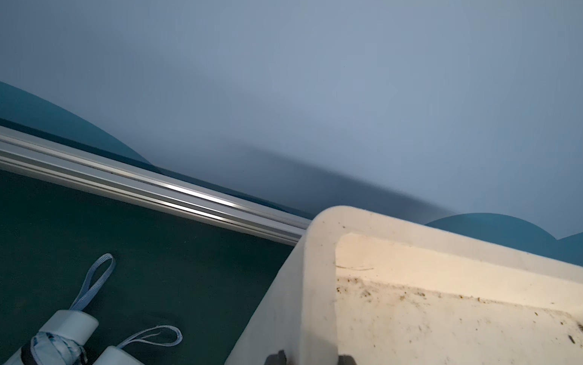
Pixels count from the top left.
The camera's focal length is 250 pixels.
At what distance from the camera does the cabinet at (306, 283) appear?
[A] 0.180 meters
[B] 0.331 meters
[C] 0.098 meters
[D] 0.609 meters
C
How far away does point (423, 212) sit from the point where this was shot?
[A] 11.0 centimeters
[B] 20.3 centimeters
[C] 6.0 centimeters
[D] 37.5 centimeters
D
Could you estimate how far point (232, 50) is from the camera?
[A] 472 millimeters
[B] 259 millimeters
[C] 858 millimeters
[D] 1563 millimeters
B
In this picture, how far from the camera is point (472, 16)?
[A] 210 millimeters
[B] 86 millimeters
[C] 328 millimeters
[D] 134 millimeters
A
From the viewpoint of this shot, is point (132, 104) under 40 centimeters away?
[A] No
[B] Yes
B
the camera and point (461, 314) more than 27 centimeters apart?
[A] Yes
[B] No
B
